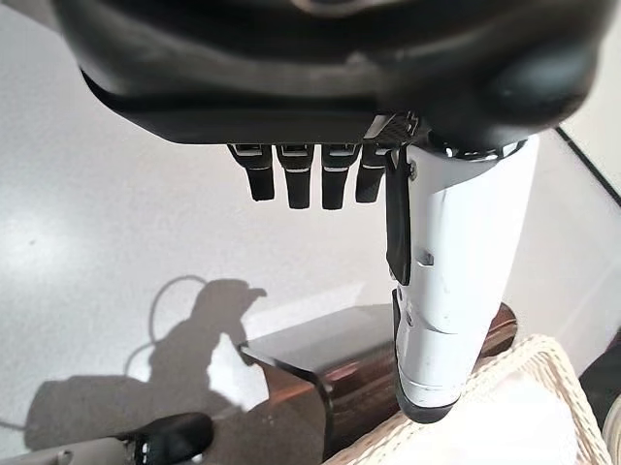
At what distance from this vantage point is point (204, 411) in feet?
1.781

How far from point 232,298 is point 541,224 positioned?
1123 mm

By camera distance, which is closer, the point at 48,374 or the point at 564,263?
the point at 48,374

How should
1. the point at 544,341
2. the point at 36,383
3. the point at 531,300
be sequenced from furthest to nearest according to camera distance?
the point at 531,300
the point at 36,383
the point at 544,341

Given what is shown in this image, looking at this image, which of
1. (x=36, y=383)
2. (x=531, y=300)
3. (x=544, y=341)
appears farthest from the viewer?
(x=531, y=300)

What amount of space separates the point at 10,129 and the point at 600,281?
5.780ft

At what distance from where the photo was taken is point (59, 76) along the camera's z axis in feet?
2.284

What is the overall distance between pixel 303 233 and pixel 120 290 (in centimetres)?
37.7

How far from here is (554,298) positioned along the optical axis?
3.378 feet

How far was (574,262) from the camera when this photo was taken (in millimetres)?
1132

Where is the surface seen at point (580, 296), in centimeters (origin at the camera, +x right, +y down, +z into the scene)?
(89.4, 23.2, 107.2)

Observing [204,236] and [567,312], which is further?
[567,312]

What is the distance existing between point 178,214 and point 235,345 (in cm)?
29.4

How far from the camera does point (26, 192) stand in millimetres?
594

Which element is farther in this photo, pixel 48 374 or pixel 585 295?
pixel 585 295

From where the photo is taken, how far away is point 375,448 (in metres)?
0.224

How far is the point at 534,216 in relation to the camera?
114.7cm

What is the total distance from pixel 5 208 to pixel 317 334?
2.084ft

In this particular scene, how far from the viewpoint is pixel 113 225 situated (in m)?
0.616

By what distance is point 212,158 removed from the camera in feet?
2.427

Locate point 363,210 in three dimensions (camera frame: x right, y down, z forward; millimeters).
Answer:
(116, -48, 820)

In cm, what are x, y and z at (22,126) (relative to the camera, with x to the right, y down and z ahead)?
(-59.9, -20.8, 63.2)

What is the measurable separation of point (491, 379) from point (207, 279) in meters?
0.517
